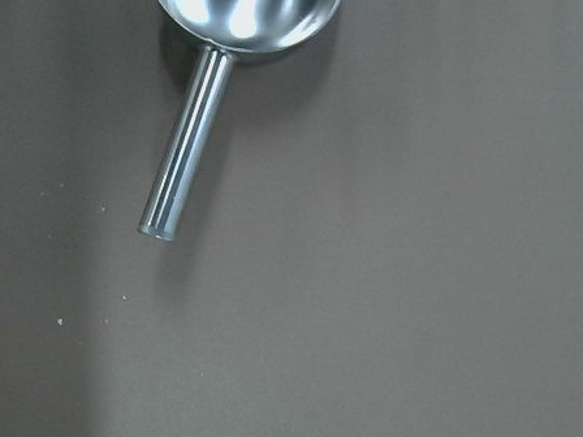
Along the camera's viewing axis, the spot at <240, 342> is 33.6 centimetres out.
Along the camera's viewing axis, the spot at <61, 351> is 32.3 centimetres out.
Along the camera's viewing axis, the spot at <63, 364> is 32.3 centimetres out.
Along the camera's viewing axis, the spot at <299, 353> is 34.1 centimetres out.
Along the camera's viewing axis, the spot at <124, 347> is 32.7 centimetres out.
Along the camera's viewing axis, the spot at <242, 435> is 33.8 centimetres out.
